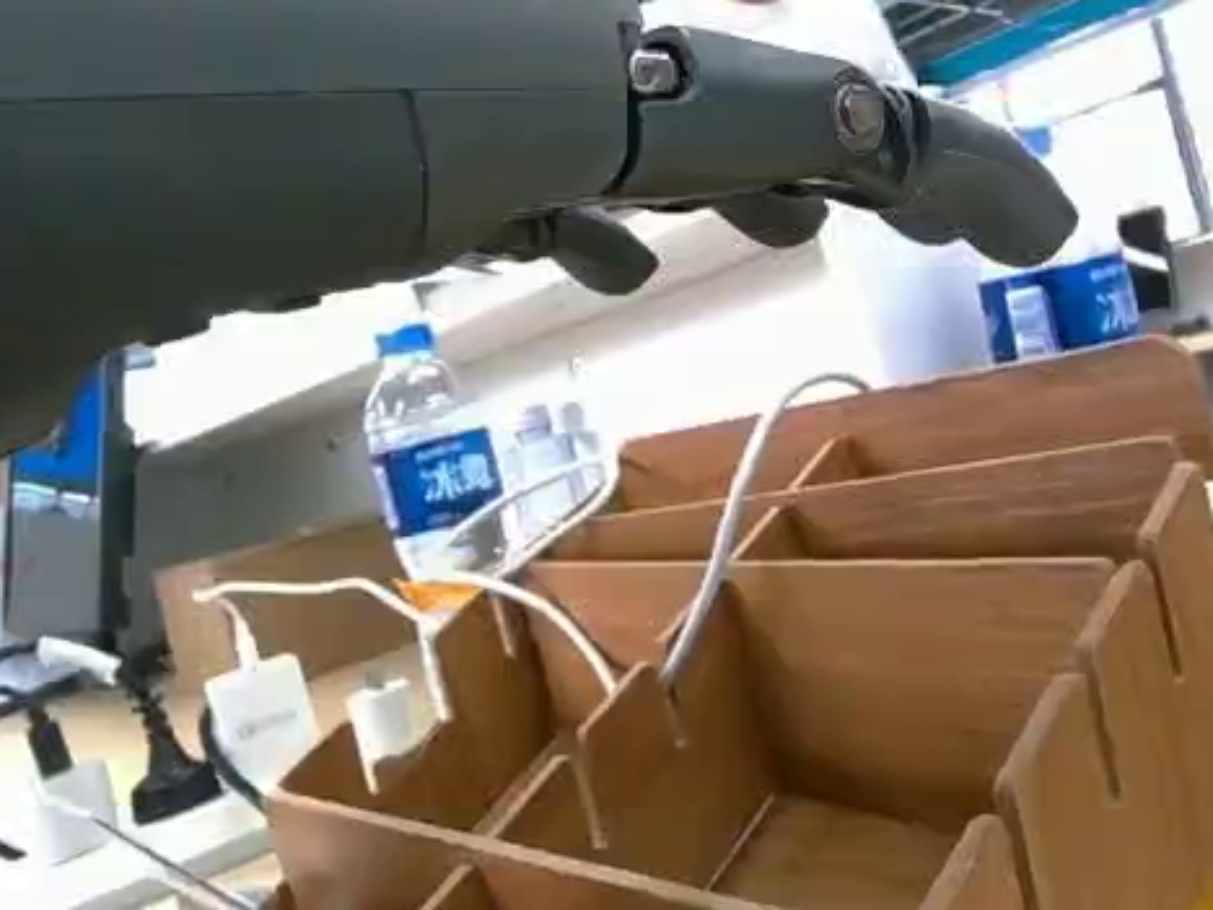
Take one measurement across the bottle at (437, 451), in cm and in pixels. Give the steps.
True span ≈ 6.0 cm
Edges: (375, 468), (487, 438)
Span in pixels = sqrt((487 - 375)^2 + (468 - 438)^2) = 116 px
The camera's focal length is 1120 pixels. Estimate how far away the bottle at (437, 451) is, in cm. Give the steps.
Depth = focal length * true span / span in pixels = 1120 * 6.0 / 116 = 57.9 cm
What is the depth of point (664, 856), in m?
0.23
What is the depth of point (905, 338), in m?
0.50
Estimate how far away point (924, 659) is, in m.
0.21
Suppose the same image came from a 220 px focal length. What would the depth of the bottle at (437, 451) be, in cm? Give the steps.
Depth = focal length * true span / span in pixels = 220 * 6.0 / 116 = 11.4 cm
